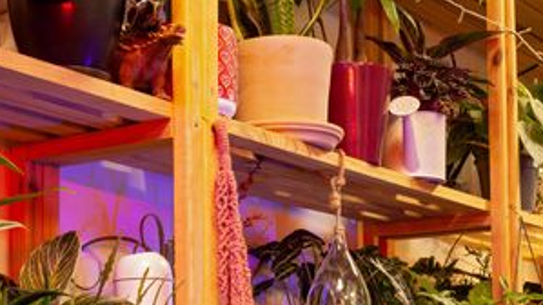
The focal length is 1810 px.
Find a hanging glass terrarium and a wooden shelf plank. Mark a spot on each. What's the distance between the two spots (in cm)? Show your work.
Hanging glass terrarium: pixel (338, 287), depth ≈ 336.2 cm
Wooden shelf plank: pixel (316, 169), depth ≈ 343.2 cm
Gap across the image ≈ 22.8 cm
Depth gap = 343.2 - 336.2 = 7.0 cm
Total distance = √(gap across the image² + depth gap²) = √(22.8² + 7.0²) = 23.9 cm
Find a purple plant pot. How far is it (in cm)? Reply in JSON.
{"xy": [360, 106], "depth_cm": 347.7}
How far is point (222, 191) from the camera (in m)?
3.023
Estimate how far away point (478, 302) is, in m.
3.811
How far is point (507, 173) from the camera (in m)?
3.937
